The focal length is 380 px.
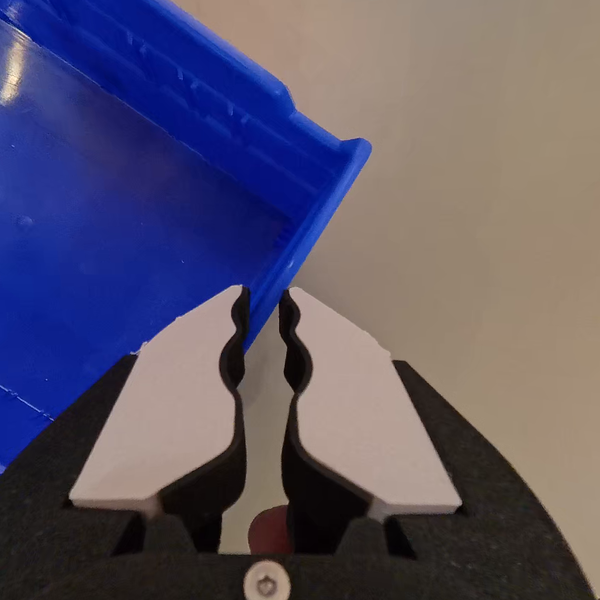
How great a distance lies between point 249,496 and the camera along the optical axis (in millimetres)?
230

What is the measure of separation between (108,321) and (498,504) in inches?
8.38

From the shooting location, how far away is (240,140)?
176mm

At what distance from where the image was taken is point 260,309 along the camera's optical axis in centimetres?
13.5

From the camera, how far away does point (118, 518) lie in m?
0.056

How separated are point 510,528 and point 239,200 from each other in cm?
19.9

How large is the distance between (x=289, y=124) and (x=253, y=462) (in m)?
0.188

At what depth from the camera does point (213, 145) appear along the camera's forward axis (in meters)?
0.198

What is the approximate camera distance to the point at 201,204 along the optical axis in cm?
22.1

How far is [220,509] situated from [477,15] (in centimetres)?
28.5

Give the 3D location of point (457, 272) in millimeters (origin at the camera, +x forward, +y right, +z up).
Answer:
(240, 92, 15)

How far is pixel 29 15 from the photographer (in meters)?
0.186

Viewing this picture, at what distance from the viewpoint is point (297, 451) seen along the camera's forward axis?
0.228ft

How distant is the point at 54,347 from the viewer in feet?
0.697

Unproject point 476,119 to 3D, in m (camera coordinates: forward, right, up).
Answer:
(0.240, 0.099, 0.103)

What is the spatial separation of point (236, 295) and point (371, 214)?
143mm

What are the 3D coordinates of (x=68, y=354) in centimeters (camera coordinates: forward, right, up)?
(21.4, -14.0, -3.3)
